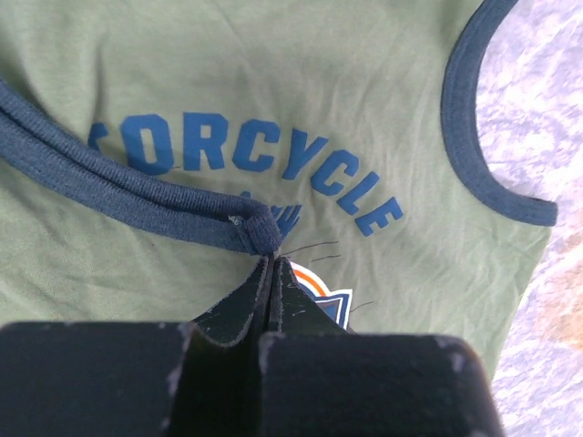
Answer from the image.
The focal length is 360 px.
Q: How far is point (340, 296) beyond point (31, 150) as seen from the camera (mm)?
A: 88 mm
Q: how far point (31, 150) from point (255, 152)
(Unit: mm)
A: 94 mm
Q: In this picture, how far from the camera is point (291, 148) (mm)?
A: 184 mm
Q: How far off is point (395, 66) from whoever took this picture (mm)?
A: 189 mm
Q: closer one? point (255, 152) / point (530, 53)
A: point (255, 152)
